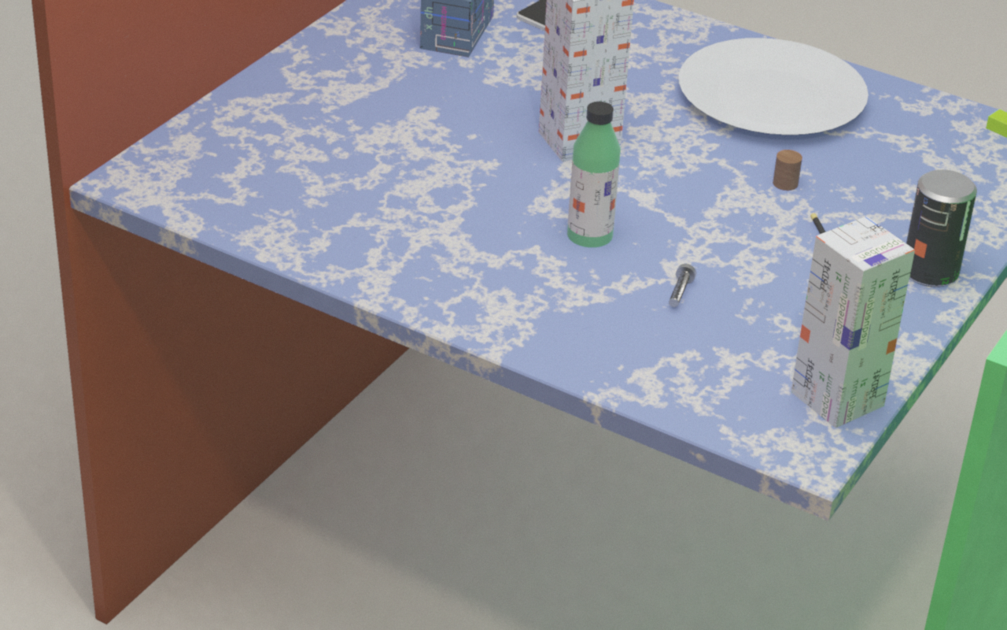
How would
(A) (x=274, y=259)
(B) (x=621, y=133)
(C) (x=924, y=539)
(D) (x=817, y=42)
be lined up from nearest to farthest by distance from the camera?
1. (A) (x=274, y=259)
2. (B) (x=621, y=133)
3. (C) (x=924, y=539)
4. (D) (x=817, y=42)

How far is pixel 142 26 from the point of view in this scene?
2.48 m

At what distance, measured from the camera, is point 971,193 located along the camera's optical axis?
2.31 meters

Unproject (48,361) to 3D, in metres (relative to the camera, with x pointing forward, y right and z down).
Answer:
(3.350, -0.733, 0.074)

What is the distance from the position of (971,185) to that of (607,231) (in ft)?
1.36

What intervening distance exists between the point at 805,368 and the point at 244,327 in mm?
1019

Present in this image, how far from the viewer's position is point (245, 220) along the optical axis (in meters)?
2.43

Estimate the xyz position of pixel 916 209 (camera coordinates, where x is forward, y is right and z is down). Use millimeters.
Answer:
(2339, 464, -119)

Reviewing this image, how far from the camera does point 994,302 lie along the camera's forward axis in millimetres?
3593

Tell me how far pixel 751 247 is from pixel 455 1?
55.9 centimetres

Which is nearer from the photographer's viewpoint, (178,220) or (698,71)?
(178,220)

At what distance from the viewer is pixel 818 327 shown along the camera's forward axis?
7.000ft

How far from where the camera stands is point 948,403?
336.1 cm

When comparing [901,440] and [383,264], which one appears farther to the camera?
[901,440]

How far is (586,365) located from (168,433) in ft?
2.74

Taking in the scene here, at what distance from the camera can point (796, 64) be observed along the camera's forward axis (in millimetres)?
2757

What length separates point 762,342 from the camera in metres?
2.28
